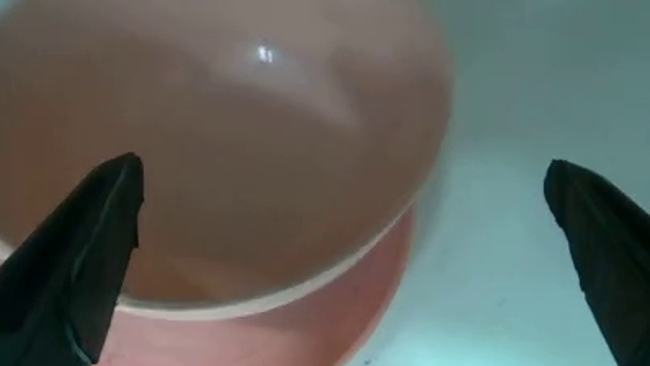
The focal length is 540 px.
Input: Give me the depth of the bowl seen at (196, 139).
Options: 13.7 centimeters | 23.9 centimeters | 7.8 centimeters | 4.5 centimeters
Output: 23.9 centimeters
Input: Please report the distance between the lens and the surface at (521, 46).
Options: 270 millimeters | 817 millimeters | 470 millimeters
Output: 270 millimeters
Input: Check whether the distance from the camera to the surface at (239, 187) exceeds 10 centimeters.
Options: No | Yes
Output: Yes
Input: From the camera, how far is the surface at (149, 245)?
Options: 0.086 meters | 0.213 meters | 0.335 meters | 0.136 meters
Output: 0.213 meters
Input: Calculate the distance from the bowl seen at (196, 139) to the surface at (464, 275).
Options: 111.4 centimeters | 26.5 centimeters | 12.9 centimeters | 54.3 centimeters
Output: 12.9 centimeters
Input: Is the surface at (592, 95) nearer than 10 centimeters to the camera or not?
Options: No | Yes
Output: No
